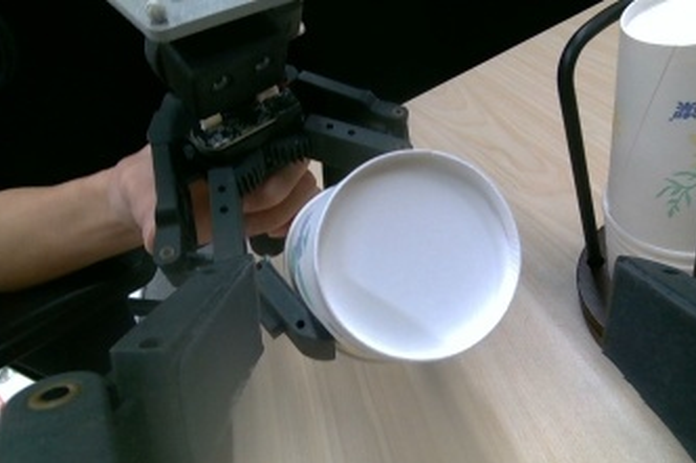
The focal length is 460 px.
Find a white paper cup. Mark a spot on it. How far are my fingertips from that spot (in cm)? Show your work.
Where the fingertips would meet: pixel (427, 277), depth ≈ 11.2 cm
White paper cup: pixel (403, 252), depth ≈ 11.6 cm
Forward = object depth − fingertip depth = 11.6 − 11.2 = 0.4 cm
Right of the fingertips ≈ -0.6 cm
Down from the fingertips ≈ -0.6 cm
Straight-line distance = √(forward² + right² + down²) = √(0.4² + (-0.6)² + (-0.6)²) = 0.9 cm
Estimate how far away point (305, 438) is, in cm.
24.4
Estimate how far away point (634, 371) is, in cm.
8.7
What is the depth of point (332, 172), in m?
0.213
